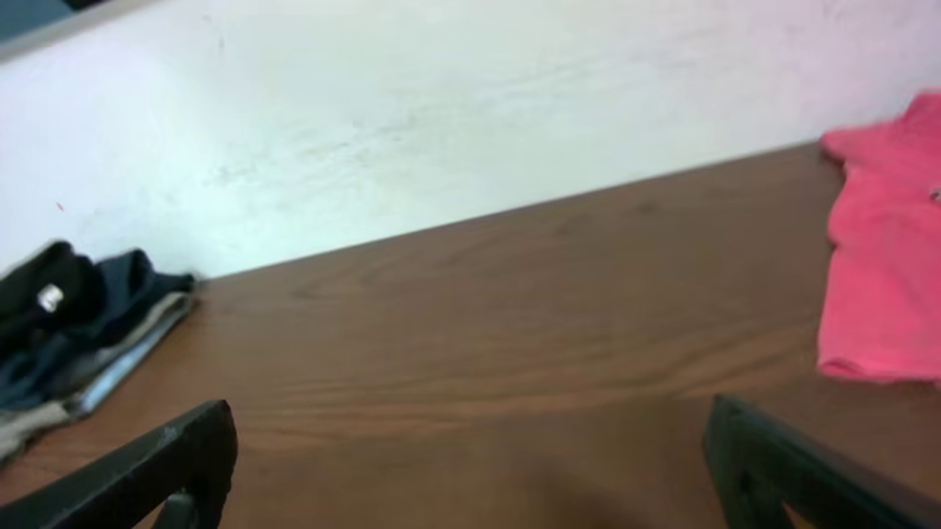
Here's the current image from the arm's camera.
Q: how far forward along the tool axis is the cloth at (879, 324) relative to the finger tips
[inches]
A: ~7.6 inches
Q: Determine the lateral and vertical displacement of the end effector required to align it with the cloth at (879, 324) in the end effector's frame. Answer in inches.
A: right 10.5 inches and down 3.6 inches
